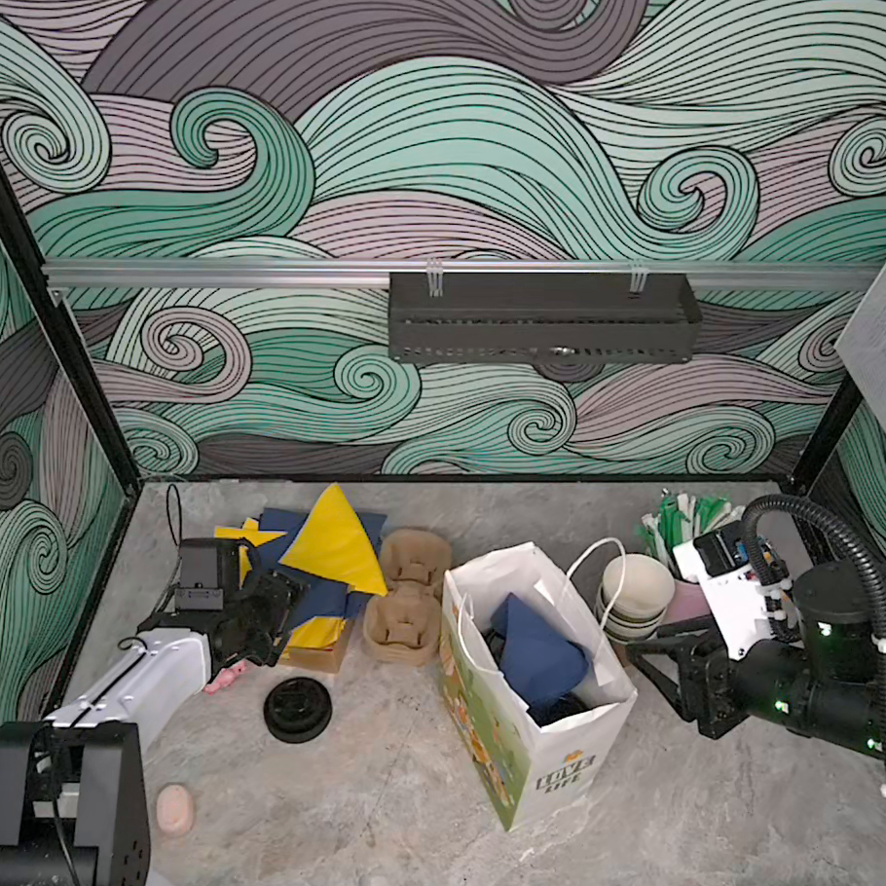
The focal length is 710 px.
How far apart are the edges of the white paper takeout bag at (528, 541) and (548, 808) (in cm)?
29.7
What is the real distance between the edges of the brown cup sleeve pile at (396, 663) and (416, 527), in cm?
22.7
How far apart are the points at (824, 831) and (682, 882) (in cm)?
19.2
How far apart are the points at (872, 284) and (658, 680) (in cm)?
70.4
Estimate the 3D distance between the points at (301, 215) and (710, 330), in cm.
60.5
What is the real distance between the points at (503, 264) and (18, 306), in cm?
65.9
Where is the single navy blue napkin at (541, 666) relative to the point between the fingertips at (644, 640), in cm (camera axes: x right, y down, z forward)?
-6.2, 5.3, 16.9
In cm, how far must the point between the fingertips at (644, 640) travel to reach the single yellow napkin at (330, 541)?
57.0
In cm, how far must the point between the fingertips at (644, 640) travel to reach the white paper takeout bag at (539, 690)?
18.5
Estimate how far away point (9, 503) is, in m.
0.932
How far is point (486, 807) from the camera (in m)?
0.870
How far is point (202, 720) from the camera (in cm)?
95.6
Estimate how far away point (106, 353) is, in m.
1.084
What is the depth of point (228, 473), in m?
1.294
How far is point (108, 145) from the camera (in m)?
0.860
